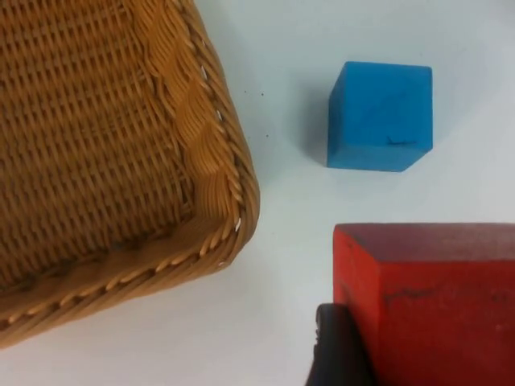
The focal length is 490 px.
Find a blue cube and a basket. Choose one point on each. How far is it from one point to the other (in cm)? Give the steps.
Blue cube: at (380, 102), depth ≈ 27.3 cm
Basket: at (129, 193), depth ≈ 29.1 cm
Gap in the image plane ≈ 15.1 cm
Depth gap = 29.1 − 27.3 = 1.8 cm
Straight-line distance = √(gap in the image plane² + depth gap²) = √(15.1² + 1.8²) = 15.2 cm
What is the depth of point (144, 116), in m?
0.302
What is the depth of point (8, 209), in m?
0.287
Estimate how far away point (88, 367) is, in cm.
28.2
